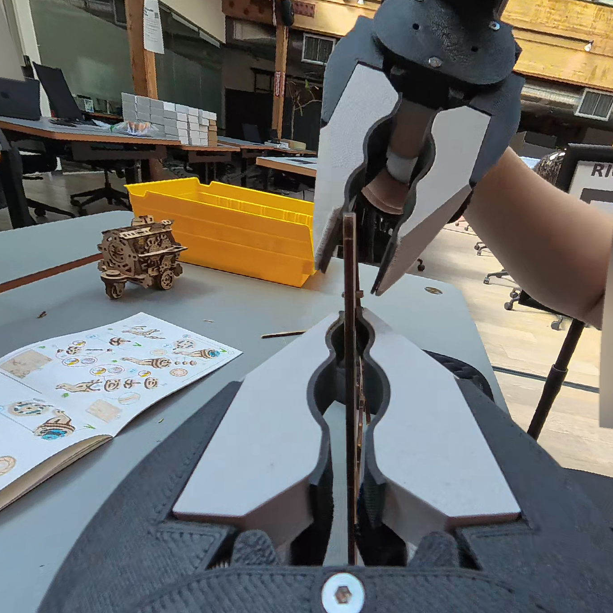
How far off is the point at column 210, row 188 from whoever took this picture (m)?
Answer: 0.780 m.
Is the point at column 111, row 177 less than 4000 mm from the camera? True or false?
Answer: False.
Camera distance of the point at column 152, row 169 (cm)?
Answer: 337.9 cm.
